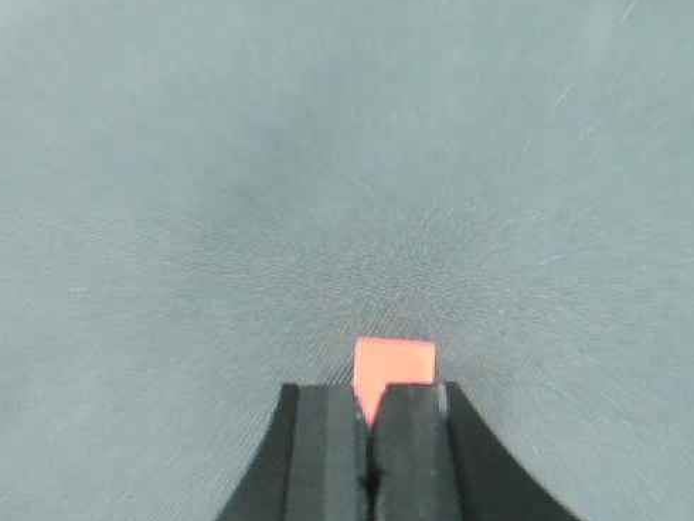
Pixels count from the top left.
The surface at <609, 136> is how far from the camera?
Looks like 383 millimeters.

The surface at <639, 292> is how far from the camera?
Looks like 349 millimeters.

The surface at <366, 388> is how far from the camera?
Looks like 312 millimeters.

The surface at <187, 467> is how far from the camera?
Looks like 344 millimeters.

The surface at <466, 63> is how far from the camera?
Looks like 411 millimeters.

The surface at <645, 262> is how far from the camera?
Looks like 354 millimeters.

